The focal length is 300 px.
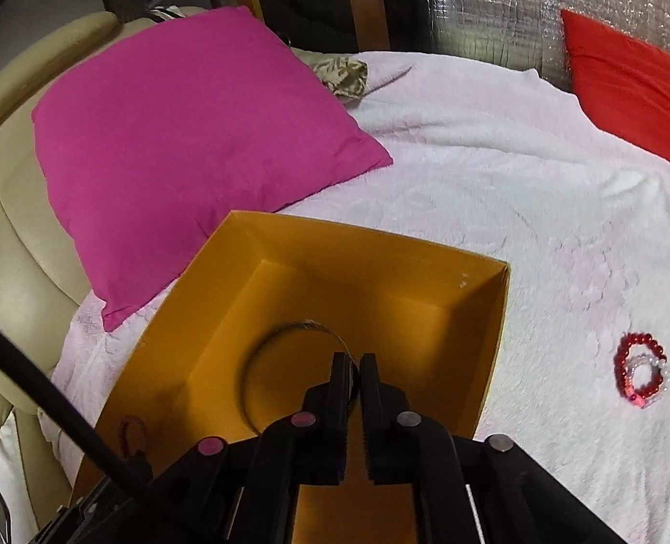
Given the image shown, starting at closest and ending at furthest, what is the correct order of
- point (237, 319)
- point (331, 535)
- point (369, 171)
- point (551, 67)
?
point (331, 535), point (237, 319), point (369, 171), point (551, 67)

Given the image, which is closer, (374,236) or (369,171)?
(374,236)

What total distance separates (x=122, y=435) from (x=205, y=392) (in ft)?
0.258

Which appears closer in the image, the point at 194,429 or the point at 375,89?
the point at 194,429

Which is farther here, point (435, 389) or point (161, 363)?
point (161, 363)

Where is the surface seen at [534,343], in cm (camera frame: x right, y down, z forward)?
(13.7, 4.8, 16.8)

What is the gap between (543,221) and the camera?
0.774 ft

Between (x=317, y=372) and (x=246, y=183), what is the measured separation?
0.187 meters

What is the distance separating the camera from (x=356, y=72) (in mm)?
349

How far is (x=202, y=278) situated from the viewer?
207 mm

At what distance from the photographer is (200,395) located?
19.6 centimetres

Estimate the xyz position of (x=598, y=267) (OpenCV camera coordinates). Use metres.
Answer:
(0.234, -0.007, 0.188)

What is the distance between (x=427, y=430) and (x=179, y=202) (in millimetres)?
268

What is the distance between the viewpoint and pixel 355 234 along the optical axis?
0.583 ft

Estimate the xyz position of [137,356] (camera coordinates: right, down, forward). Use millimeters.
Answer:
(-136, 56, 165)

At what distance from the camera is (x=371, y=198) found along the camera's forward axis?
0.304 metres

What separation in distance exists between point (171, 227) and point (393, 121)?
0.331 meters

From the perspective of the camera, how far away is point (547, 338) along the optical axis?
0.167 metres

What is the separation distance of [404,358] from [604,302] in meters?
0.179

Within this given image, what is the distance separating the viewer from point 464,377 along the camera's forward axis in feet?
0.530

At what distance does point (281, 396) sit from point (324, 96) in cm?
32.3

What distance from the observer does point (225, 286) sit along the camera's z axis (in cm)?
23.0

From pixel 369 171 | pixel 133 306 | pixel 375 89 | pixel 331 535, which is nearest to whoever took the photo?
pixel 331 535
